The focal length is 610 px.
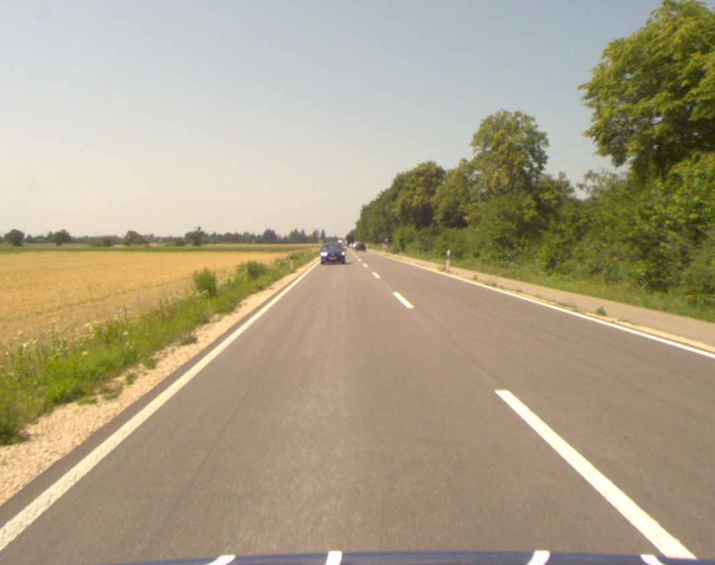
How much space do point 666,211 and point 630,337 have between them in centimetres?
889

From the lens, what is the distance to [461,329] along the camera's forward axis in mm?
11478

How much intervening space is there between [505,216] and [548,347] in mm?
28868

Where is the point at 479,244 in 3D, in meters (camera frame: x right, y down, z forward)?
(8.38, -2.71, 42.64)

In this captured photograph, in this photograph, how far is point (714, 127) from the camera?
780 inches

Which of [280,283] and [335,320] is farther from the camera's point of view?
[280,283]

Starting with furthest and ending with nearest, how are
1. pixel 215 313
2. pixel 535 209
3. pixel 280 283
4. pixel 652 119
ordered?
pixel 535 209
pixel 280 283
pixel 652 119
pixel 215 313

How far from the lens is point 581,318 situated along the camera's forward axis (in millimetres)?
13498

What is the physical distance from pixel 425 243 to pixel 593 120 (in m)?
49.0

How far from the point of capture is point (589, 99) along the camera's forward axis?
79.3 ft

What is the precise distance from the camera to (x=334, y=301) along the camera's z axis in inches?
662

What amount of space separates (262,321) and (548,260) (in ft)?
62.1

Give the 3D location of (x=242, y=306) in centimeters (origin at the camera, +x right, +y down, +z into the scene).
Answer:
(-323, 63, 1686)

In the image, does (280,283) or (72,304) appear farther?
(280,283)

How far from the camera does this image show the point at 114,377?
26.1 feet

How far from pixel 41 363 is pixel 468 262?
3636cm

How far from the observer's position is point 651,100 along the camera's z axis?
20.2m

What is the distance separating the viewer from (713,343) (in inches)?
462

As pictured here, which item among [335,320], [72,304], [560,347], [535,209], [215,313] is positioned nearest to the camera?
[560,347]

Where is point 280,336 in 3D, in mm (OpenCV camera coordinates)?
(-1403, 952, 10974)

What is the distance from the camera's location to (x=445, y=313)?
1386 centimetres

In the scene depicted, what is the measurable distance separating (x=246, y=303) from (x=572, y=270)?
612 inches

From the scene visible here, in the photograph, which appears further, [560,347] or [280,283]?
[280,283]
